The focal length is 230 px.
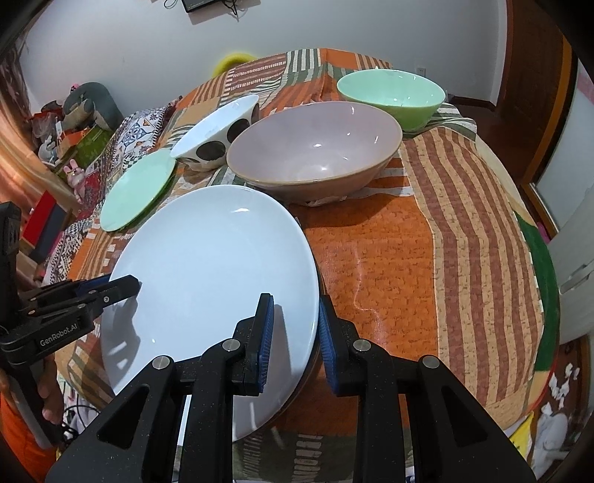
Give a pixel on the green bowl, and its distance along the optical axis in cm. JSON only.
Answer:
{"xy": [391, 94], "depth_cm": 25.9}

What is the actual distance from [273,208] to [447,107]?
1.082 ft

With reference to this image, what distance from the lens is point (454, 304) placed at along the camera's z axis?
0.418ft

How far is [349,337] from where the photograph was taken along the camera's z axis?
0.083 meters

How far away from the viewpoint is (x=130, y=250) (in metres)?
0.178

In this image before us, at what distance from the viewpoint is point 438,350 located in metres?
0.115

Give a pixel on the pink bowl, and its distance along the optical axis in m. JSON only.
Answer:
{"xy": [316, 148], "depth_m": 0.230}

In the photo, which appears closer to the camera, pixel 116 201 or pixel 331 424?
pixel 331 424

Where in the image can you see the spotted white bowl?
(218,128)

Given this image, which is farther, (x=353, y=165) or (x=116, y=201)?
(x=116, y=201)

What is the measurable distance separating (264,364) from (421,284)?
11.8 centimetres

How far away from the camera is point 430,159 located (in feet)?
0.625

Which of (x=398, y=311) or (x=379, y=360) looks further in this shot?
(x=398, y=311)

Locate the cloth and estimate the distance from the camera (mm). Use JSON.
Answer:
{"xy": [427, 260], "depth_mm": 143}

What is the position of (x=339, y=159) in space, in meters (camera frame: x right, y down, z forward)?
(0.049, -0.088, 0.219)

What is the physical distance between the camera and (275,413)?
0.090 meters

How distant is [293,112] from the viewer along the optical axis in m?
0.230

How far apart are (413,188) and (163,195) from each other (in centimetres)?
31.8

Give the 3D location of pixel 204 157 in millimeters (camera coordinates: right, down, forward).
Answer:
(-101, -105, 242)

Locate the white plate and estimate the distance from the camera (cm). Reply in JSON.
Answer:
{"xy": [207, 267], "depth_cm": 16.5}

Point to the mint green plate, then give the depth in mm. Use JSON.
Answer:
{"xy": [139, 190], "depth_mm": 338}

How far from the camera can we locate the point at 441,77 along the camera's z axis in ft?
3.604

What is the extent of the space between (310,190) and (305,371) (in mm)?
111
